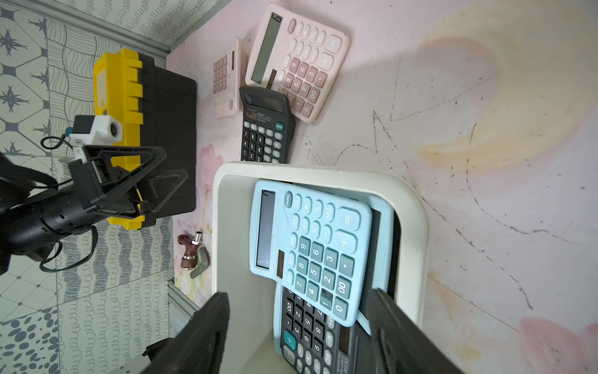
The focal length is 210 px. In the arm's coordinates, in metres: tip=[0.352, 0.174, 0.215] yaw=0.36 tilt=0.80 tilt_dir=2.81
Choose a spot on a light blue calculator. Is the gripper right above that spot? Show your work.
Light blue calculator: pixel (310, 227)
Where the gripper would land: (377, 246)
Gap right in the picture ≈ -0.073 m
Gap up in the picture ≈ 0.006 m
Picture right, in the arm's axes = (cos(yaw), sin(yaw)) = (cos(0.36), sin(0.36)) = (0.936, 0.352)
Picture up, in the arm's axes = (-sin(yaw), cos(yaw)) = (-0.352, 0.936)
Move = gap right × picture right + gap up × picture up = -0.073 × (0.936, 0.352) + 0.006 × (-0.352, 0.936) = (-0.070, -0.020) m
Target = tip + move = (0.352, 0.174) + (-0.070, -0.020) = (0.282, 0.154) m
Distance to move = √((-0.070)² + (-0.020)²) = 0.073 m
Lined up (within 0.02 m)? 0.073 ≥ 0.02, so no
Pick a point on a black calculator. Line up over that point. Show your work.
Black calculator: pixel (268, 120)
Where the gripper would land: (377, 246)
Gap right in the picture ≈ -0.196 m
Gap up in the picture ≈ 0.150 m
Picture right, in the arm's axes = (cos(yaw), sin(yaw)) = (cos(0.36), sin(0.36)) = (0.936, 0.352)
Picture up, in the arm's axes = (-sin(yaw), cos(yaw)) = (-0.352, 0.936)
Move = gap right × picture right + gap up × picture up = -0.196 × (0.936, 0.352) + 0.150 × (-0.352, 0.936) = (-0.236, 0.071) m
Target = tip + move = (0.352, 0.174) + (-0.236, 0.071) = (0.116, 0.245) m
Distance to move = √((-0.236)² + 0.071²) = 0.246 m
Lined up before moving (within 0.02 m)? 0.246 ≥ 0.02, so no
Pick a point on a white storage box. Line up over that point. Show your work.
White storage box: pixel (250, 355)
Where the gripper would land: (377, 246)
Gap right in the picture ≈ -0.173 m
Gap up in the picture ≈ -0.173 m
Picture right, in the arm's axes = (cos(yaw), sin(yaw)) = (cos(0.36), sin(0.36)) = (0.936, 0.352)
Picture up, in the arm's axes = (-sin(yaw), cos(yaw)) = (-0.352, 0.936)
Move = gap right × picture right + gap up × picture up = -0.173 × (0.936, 0.352) + (-0.173) × (-0.352, 0.936) = (-0.101, -0.223) m
Target = tip + move = (0.352, 0.174) + (-0.101, -0.223) = (0.251, -0.049) m
Distance to move = √((-0.101)² + (-0.223)²) = 0.245 m
Lined up before moving (within 0.02 m)? 0.245 ≥ 0.02, so no
